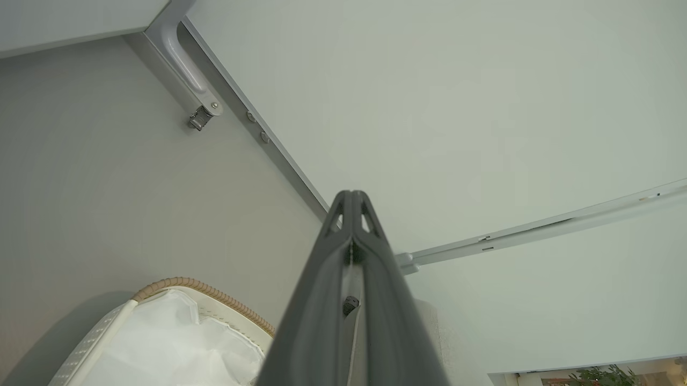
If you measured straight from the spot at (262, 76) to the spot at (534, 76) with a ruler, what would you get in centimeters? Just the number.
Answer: 61.0
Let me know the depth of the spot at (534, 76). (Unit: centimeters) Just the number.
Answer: 53.8
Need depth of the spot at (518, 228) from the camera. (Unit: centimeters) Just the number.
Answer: 78.7
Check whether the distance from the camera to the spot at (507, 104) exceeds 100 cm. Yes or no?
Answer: No.
